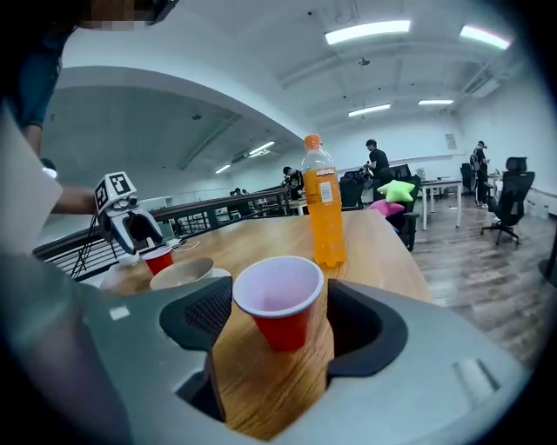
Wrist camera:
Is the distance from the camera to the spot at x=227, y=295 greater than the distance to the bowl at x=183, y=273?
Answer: no
